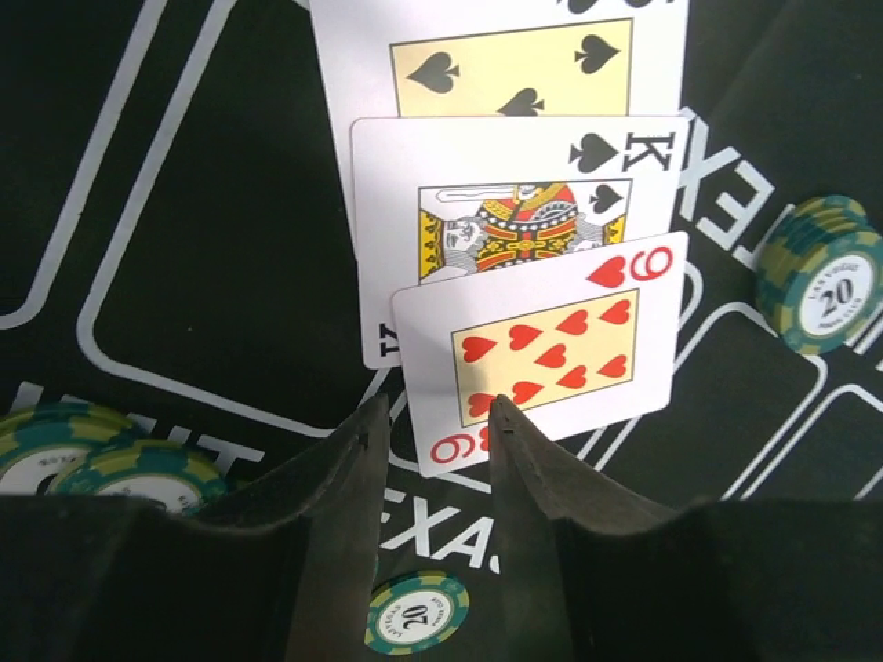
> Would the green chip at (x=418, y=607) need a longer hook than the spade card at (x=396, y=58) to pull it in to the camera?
Yes.
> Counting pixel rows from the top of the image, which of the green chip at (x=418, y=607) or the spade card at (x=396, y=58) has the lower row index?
The spade card.
